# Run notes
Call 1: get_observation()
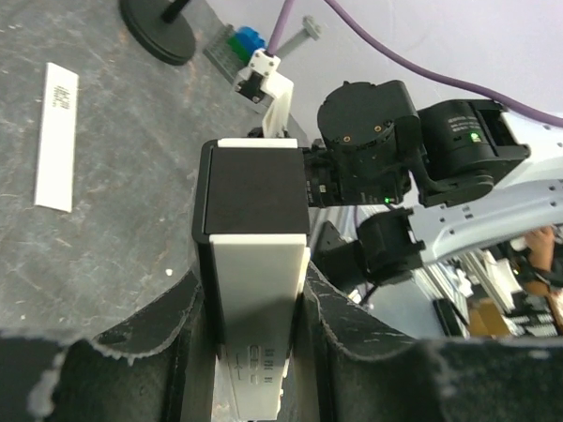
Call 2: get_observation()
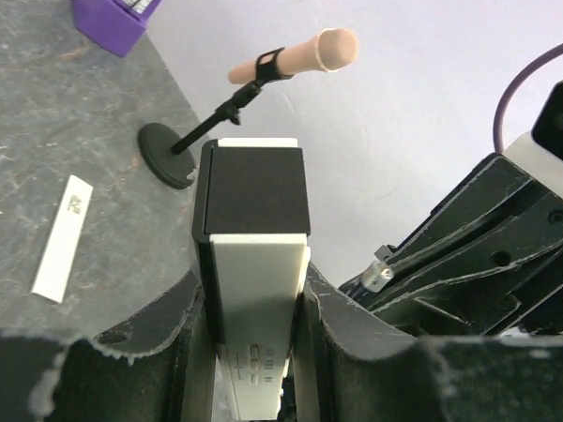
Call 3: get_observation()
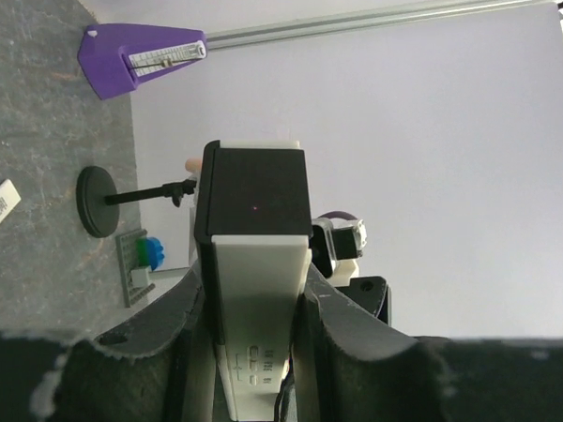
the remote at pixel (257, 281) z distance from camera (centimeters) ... 9.0
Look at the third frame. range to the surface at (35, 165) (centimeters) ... 48.8
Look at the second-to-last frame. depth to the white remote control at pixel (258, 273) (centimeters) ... 8.7
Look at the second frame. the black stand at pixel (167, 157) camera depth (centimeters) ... 61.0
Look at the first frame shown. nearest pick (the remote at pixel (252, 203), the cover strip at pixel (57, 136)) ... remote
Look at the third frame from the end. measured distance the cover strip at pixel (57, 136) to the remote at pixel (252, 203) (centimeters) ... 32.9
